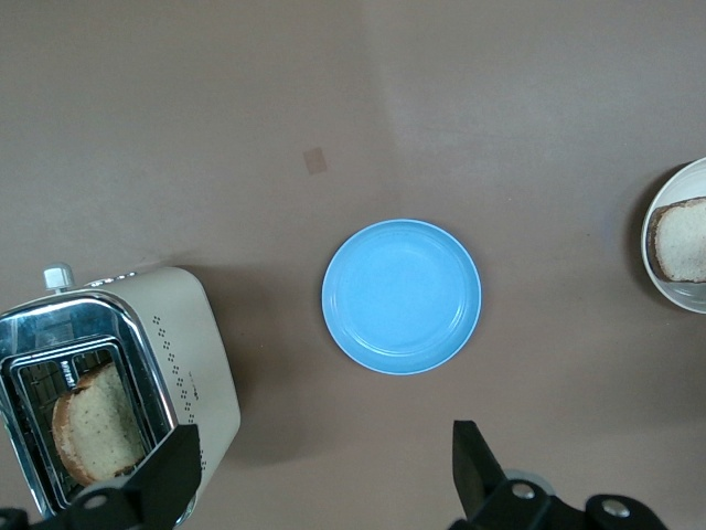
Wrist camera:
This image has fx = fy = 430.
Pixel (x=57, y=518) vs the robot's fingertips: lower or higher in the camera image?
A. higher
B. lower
B
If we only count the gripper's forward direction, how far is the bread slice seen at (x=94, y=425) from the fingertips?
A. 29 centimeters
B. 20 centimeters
B
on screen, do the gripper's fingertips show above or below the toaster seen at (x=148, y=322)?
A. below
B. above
A
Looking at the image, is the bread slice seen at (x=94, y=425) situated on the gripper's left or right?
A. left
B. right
A
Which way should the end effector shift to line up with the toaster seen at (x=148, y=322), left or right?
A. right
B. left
B
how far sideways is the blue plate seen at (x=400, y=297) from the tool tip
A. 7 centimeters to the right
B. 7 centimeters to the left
A
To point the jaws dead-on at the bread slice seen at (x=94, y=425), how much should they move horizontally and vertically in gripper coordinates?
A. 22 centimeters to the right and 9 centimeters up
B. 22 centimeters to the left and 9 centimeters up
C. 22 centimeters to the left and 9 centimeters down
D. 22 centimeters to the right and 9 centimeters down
C
